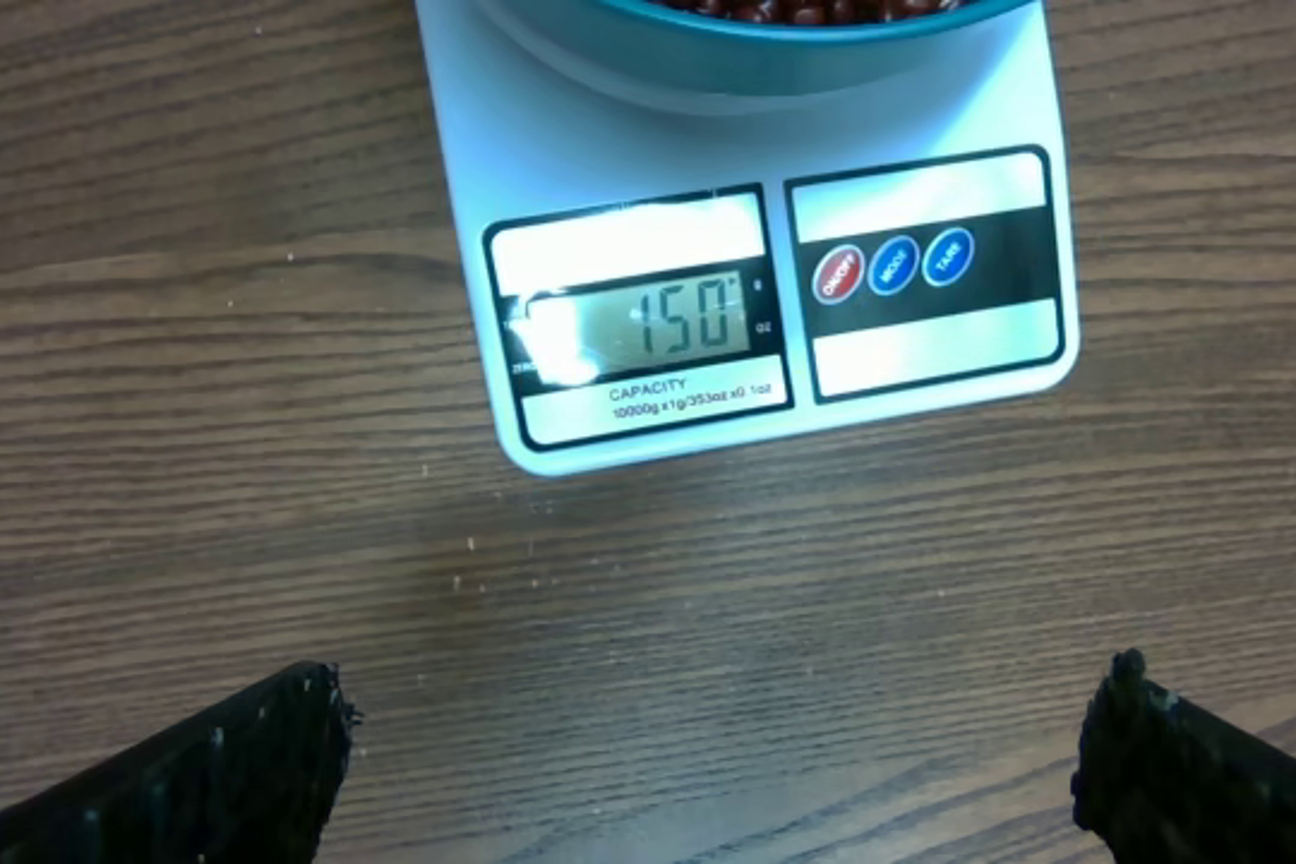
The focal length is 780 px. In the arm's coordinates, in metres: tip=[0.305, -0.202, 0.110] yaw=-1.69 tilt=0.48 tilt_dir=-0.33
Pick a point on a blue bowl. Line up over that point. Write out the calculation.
Blue bowl: at (685, 51)
Where the gripper would land: (679, 562)
Gap right in the image: about -0.003 m
Gap up in the image: about 0.094 m
Image right, in the arm's axes = (cos(yaw), sin(yaw)) = (cos(-1.69), sin(-1.69)) = (-0.119, -0.993)
Image up, in the arm's axes = (-sin(yaw), cos(yaw)) = (0.993, -0.119)
Move = gap right * image right + gap up * image up = -0.003 * (-0.119, -0.993) + 0.094 * (0.993, -0.119) = (0.094, -0.008) m
New position = tip + move = (0.305, -0.202) + (0.094, -0.008) = (0.399, -0.210) m
Length of the move = sqrt(0.094^2 + (-0.008)^2) = 0.094 m
Lined up to begin with (within 0.02 m)? 0.094 >= 0.02, so no
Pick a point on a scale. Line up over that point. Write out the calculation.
Scale: at (776, 267)
Where the gripper would land: (679, 562)
Gap right in the image: about 0.022 m
Gap up in the image: about 0.076 m
Image right, in the arm's axes = (cos(yaw), sin(yaw)) = (cos(-1.69), sin(-1.69)) = (-0.119, -0.993)
Image up, in the arm's axes = (-sin(yaw), cos(yaw)) = (0.993, -0.119)
Move = gap right * image right + gap up * image up = 0.022 * (-0.119, -0.993) + 0.076 * (0.993, -0.119) = (0.073, -0.031) m
New position = tip + move = (0.305, -0.202) + (0.073, -0.031) = (0.378, -0.233) m
Length of the move = sqrt(0.073^2 + (-0.031)^2) = 0.079 m
Lined up to begin with (within 0.02 m)? 0.079 >= 0.02, so no
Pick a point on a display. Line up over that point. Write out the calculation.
Display: at (668, 322)
Where the gripper would land: (679, 562)
Gap right in the image: about -0.003 m
Gap up in the image: about 0.062 m
Image right, in the arm's axes = (cos(yaw), sin(yaw)) = (cos(-1.69), sin(-1.69)) = (-0.119, -0.993)
Image up, in the arm's axes = (-sin(yaw), cos(yaw)) = (0.993, -0.119)
Move = gap right * image right + gap up * image up = -0.003 * (-0.119, -0.993) + 0.062 * (0.993, -0.119) = (0.062, -0.004) m
New position = tip + move = (0.305, -0.202) + (0.062, -0.004) = (0.367, -0.206) m
Length of the move = sqrt(0.062^2 + (-0.004)^2) = 0.062 m
Lined up to begin with (within 0.02 m)? 0.062 >= 0.02, so no
